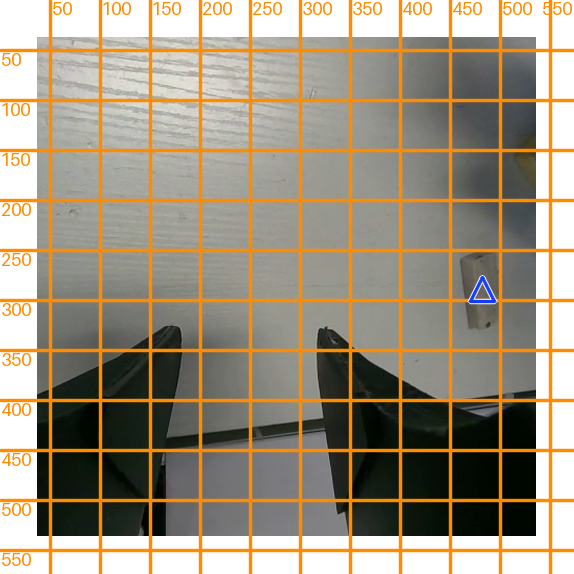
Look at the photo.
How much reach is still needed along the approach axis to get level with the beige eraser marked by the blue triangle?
3.9 inches

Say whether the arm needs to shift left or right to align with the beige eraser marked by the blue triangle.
right

